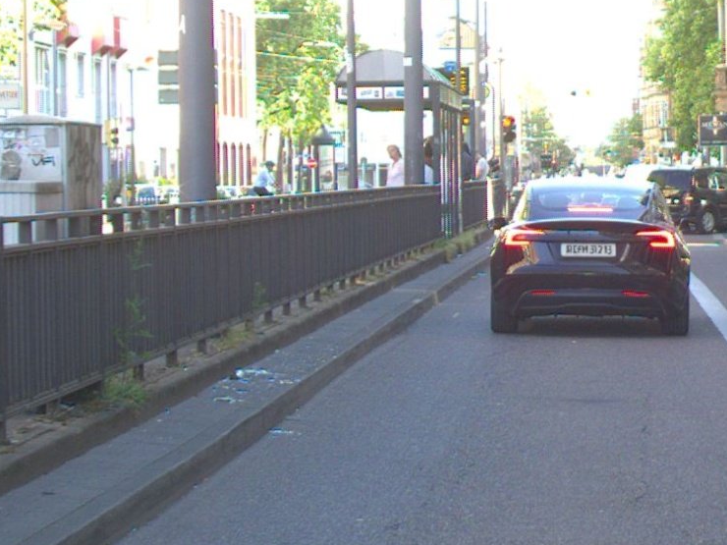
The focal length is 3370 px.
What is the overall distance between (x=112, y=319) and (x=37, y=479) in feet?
8.07

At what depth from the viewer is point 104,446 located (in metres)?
16.1

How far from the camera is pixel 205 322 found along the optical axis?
20228mm

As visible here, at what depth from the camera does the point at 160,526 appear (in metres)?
13.7

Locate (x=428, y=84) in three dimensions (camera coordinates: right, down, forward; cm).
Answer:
(101, -290, 5237)

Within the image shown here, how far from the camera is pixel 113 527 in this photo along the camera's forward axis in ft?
44.6

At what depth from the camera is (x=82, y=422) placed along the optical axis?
15.7m

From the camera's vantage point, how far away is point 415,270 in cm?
3853

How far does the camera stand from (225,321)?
21.1 metres

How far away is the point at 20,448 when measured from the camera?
14.1m

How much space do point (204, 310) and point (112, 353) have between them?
3.49 m

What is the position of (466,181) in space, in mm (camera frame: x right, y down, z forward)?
(1588, -1411, 52317)

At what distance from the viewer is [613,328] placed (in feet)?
98.3

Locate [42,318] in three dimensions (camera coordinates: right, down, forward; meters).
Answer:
(-1.39, 0.20, 14.71)
